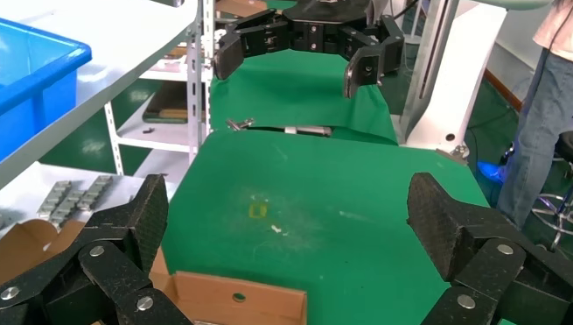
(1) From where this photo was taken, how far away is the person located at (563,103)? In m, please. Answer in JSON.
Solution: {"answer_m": 1.55}
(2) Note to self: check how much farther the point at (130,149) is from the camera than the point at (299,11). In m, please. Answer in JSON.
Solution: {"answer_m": 1.69}
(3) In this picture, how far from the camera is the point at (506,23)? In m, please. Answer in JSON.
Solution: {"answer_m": 3.33}
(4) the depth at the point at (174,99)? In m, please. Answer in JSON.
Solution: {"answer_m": 1.91}
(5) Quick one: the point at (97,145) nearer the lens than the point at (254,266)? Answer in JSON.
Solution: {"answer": false}
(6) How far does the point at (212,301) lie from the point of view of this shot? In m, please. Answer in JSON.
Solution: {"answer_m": 0.51}
